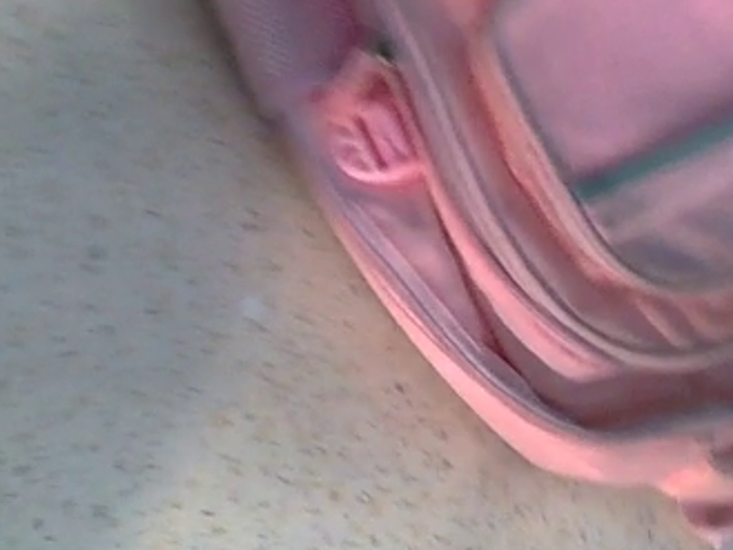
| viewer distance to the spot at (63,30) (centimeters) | 32.2 |
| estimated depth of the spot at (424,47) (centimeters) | 32.8 |
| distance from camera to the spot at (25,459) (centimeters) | 29.6 |
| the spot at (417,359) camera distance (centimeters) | 37.7 |
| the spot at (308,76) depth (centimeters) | 32.5 |
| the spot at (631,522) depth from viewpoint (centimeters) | 42.1 |
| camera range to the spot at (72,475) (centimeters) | 30.2 |
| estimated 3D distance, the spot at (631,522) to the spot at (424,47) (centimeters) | 24.4 |
